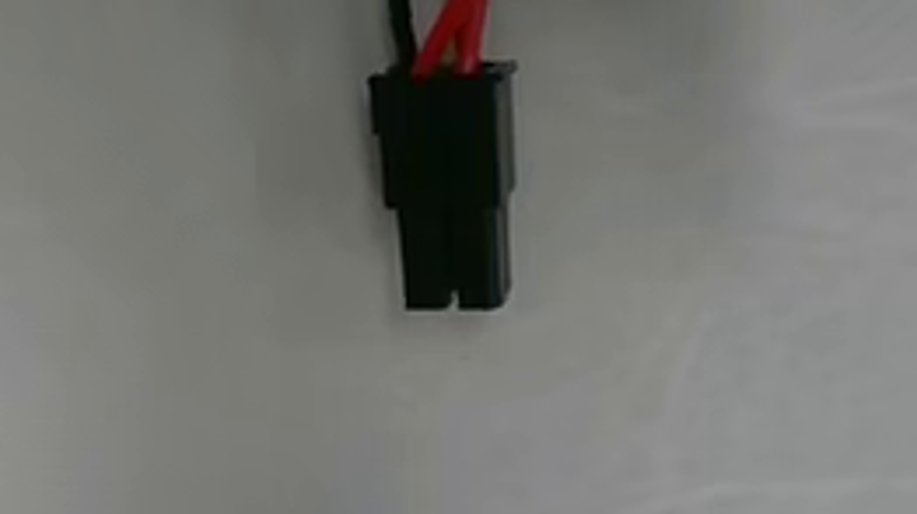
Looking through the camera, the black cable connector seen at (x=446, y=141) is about 0.14 m away.
